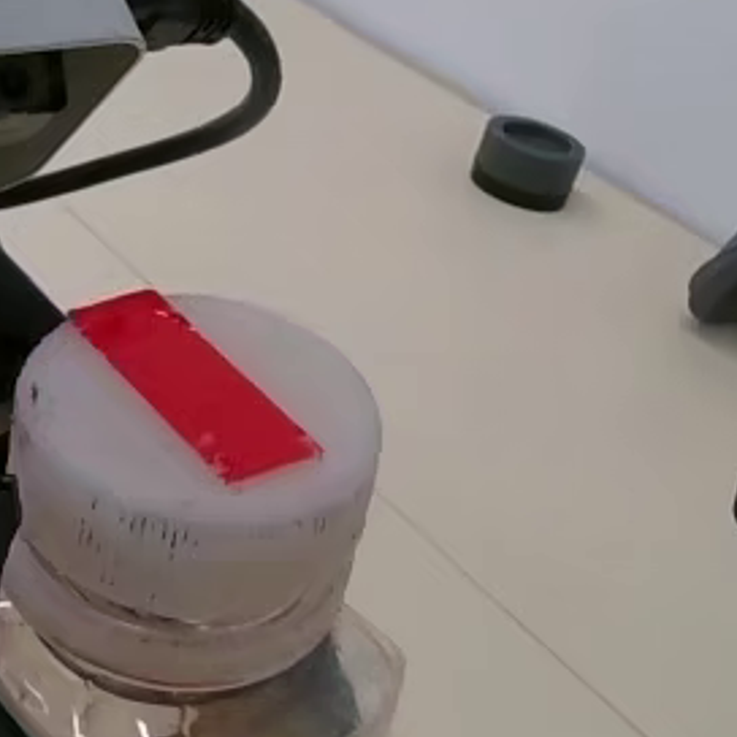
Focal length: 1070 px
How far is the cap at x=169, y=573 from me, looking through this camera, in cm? about 10.7 centimeters
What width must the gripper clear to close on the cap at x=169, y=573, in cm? about 3.8 centimeters
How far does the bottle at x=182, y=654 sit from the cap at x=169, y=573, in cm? about 1.2 centimeters
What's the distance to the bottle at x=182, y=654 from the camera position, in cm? about 11.4 centimeters
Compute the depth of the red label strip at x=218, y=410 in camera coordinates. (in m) about 0.116 meters
